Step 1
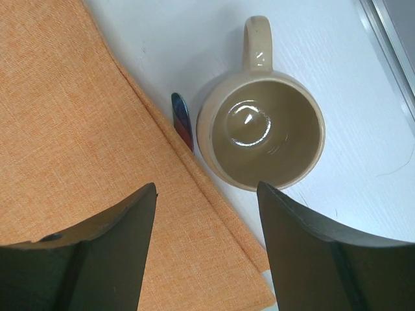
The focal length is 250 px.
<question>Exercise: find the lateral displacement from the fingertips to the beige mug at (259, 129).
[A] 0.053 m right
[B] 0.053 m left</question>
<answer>A</answer>
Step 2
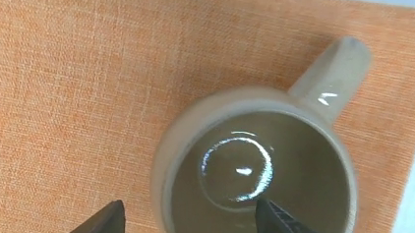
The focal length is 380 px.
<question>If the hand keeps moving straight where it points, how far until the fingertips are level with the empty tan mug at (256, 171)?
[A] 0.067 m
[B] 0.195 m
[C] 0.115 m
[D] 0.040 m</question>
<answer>A</answer>
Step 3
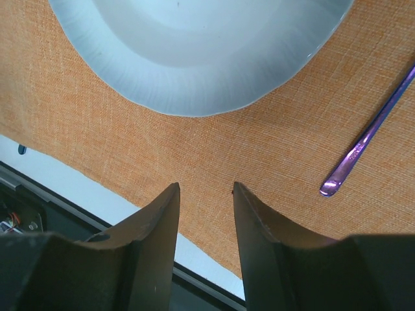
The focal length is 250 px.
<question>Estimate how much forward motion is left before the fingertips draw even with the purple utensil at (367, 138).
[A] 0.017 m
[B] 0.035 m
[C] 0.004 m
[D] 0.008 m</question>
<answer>B</answer>
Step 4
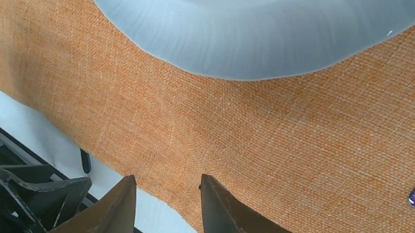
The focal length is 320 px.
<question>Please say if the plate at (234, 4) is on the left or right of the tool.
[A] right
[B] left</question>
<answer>A</answer>
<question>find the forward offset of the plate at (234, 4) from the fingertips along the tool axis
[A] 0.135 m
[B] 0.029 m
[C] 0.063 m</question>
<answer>C</answer>
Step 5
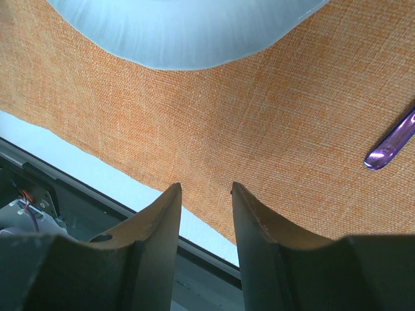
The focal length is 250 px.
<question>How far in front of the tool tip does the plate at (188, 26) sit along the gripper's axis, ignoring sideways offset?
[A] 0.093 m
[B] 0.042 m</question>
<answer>B</answer>
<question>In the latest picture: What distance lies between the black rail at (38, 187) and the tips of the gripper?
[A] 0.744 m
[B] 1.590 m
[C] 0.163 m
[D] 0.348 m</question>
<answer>D</answer>
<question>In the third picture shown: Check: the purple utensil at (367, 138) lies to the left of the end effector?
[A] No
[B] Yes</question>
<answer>A</answer>
